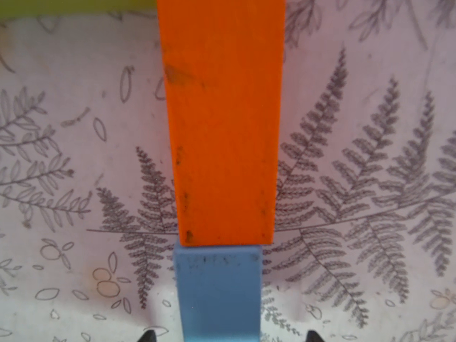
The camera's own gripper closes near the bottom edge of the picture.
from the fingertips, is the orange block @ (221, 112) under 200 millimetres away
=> yes
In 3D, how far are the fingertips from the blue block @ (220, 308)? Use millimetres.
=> 25 millimetres
